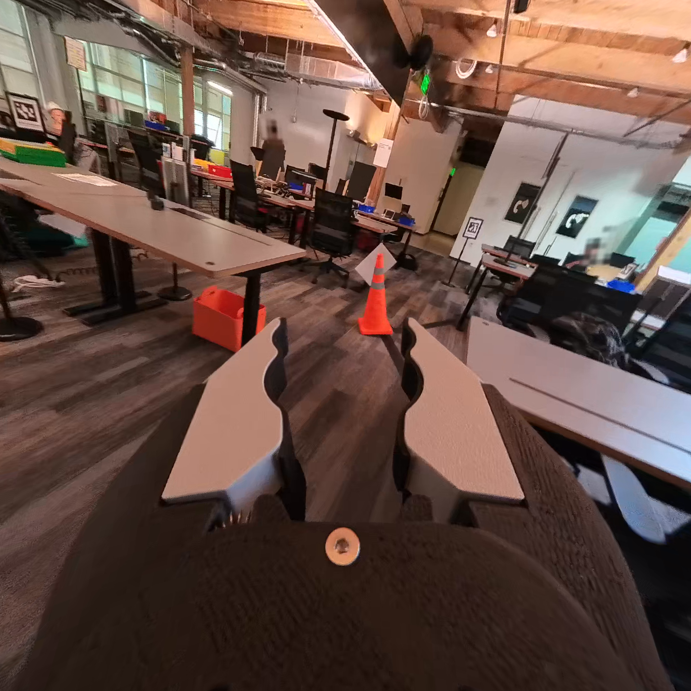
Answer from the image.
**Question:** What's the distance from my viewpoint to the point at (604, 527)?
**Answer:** 0.056 m

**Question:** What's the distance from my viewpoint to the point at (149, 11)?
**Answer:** 4.915 m

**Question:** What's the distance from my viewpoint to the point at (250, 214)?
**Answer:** 3.554 m

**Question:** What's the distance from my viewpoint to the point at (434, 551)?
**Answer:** 0.049 m

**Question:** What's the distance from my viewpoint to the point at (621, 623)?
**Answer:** 0.045 m

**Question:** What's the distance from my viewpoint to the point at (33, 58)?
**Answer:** 4.850 m

